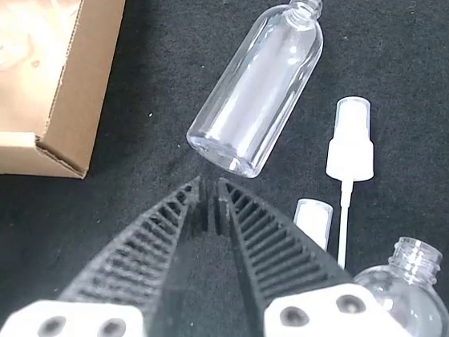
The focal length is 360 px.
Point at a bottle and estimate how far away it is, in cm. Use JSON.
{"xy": [236, 127], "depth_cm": 18.3}
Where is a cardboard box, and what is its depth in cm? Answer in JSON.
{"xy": [42, 110], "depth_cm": 23.3}
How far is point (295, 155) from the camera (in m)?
0.208
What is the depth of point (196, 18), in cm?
25.3
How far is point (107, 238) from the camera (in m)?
0.199
